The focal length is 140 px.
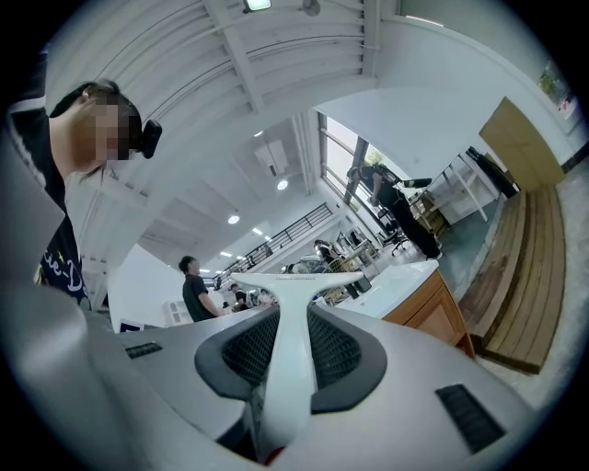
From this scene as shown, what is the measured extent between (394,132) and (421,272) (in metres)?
2.633

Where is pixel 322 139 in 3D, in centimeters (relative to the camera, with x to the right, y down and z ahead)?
(94.7, -337.1, 436.4)

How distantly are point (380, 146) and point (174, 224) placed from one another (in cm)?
778.5

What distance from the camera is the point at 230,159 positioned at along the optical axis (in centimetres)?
433.8

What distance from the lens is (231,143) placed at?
134.3 cm

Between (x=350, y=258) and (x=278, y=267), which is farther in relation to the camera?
(x=278, y=267)

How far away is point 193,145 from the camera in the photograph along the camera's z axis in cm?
118.9

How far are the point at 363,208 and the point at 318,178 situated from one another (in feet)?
9.075

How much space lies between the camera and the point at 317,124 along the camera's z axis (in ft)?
12.788

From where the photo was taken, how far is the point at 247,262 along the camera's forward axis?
667.7cm

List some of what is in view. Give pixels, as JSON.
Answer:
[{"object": "white handle", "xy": [293, 341]}]

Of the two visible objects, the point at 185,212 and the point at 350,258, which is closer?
the point at 350,258

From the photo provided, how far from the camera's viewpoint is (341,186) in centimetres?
537.0

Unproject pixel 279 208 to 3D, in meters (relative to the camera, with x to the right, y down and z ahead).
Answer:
(-0.881, -1.314, 7.164)

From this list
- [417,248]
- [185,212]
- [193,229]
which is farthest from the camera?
[193,229]

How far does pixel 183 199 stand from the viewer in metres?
4.478

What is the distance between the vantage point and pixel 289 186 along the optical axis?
261.68 inches

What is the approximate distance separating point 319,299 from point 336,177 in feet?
17.780
